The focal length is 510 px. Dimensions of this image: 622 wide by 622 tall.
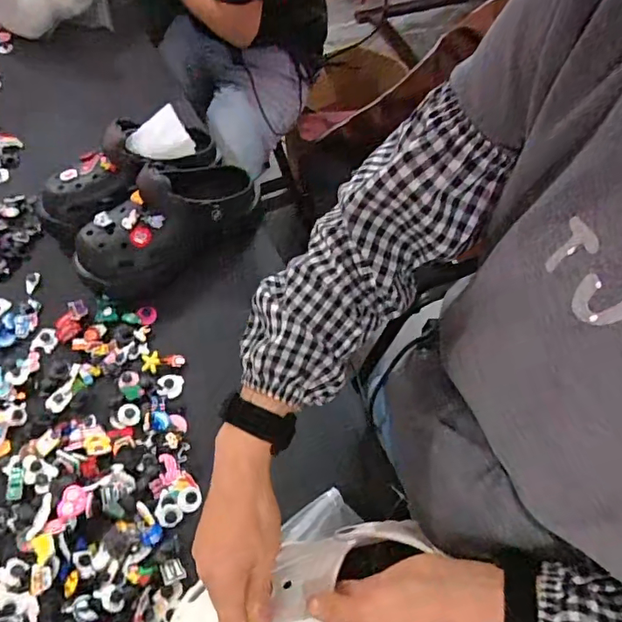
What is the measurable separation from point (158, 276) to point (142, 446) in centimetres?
20.8

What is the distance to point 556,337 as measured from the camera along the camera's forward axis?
27.5 cm

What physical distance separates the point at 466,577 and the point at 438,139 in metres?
0.302

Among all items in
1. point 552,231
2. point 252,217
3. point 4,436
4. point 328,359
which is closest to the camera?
point 552,231

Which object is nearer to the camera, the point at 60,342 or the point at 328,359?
the point at 328,359

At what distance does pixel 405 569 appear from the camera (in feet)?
1.281

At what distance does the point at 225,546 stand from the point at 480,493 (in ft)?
0.666

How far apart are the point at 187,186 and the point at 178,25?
1.979ft

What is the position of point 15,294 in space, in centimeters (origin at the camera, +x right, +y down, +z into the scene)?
(-37.3, -2.0, 64.2)

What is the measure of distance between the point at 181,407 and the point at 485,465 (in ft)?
1.114

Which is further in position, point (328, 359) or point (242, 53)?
point (242, 53)

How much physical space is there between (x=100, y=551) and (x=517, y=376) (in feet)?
1.378

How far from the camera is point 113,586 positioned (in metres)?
0.474

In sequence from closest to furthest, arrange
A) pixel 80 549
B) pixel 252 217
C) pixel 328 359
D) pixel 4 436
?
pixel 328 359 < pixel 80 549 < pixel 4 436 < pixel 252 217

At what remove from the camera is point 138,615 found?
46.3 centimetres

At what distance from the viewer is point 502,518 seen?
381 mm

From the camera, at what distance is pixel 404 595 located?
0.366m

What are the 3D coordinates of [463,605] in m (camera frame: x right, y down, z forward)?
(0.106, 0.205, 0.353)

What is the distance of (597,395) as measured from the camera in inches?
10.46

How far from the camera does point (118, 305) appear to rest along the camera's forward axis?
63.0cm

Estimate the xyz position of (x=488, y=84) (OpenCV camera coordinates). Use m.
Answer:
(0.101, -0.129, 0.289)

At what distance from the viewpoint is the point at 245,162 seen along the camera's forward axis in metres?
1.209

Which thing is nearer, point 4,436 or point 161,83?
point 4,436
